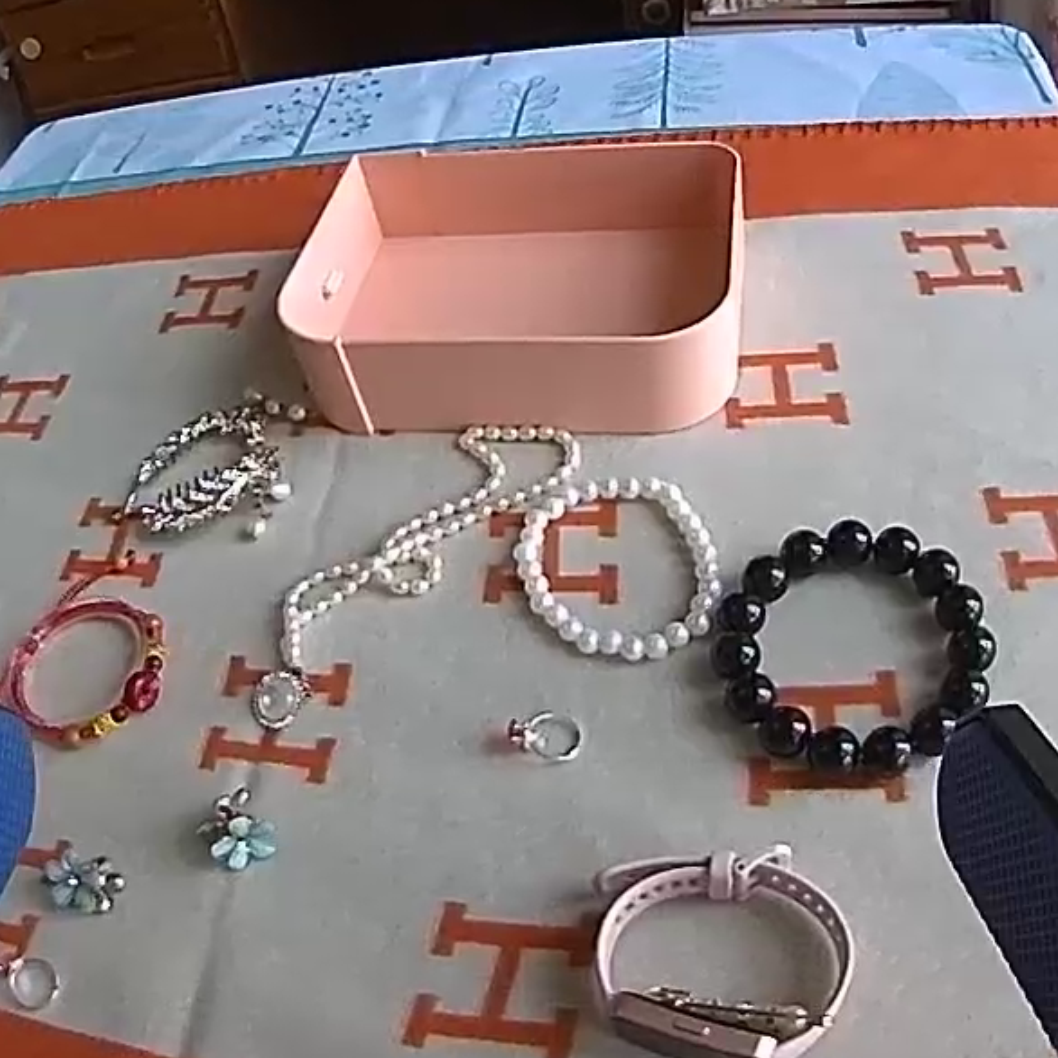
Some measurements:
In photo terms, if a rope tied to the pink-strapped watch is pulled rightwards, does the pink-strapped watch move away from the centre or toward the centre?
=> away from the centre
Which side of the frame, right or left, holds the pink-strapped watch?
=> right
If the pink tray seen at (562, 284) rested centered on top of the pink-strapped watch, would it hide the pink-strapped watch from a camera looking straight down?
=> yes
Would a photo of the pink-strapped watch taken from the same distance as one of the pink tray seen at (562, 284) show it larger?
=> no
